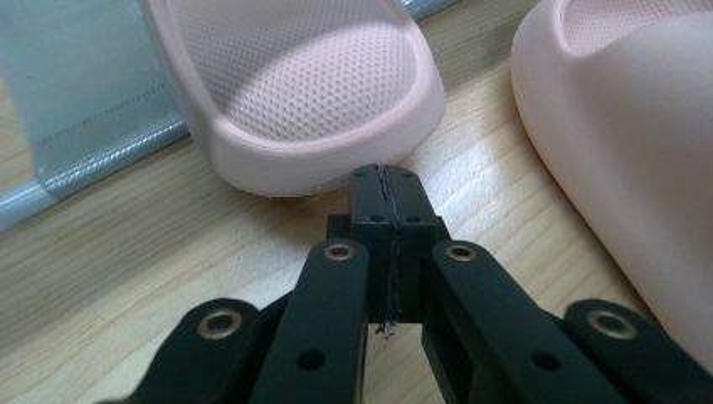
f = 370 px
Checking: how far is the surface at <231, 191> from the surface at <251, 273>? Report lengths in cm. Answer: Approximately 3.4 centimetres
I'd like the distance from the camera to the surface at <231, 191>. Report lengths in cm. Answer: Approximately 14.0 centimetres
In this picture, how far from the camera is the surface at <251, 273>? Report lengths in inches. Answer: Approximately 5.0 inches
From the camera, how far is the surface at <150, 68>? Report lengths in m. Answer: Approximately 0.163 metres
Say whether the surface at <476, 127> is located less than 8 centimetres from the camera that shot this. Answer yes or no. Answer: No
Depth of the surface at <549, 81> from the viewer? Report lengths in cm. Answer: Approximately 13.0 centimetres
